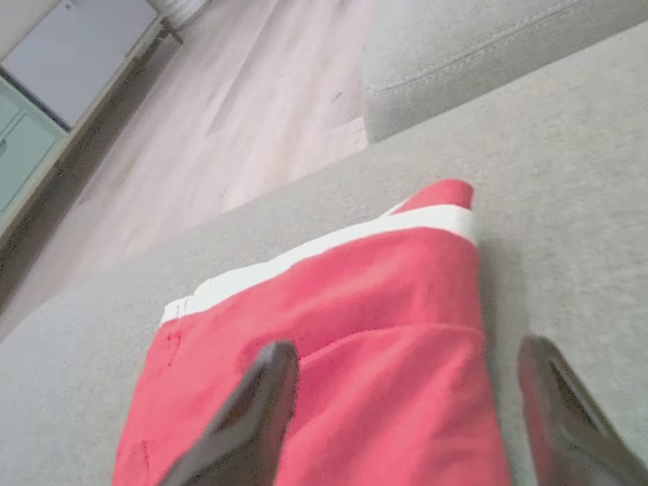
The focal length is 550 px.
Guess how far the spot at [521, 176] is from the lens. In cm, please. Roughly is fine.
24 cm.
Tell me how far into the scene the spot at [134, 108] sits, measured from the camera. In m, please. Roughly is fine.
About 2.80 m.
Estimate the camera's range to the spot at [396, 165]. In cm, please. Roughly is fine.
I'd say 33 cm.
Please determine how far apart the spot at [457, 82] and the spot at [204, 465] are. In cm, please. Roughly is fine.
Around 45 cm.
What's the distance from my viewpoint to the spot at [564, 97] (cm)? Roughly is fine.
Approximately 27 cm.
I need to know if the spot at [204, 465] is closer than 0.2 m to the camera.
Yes.
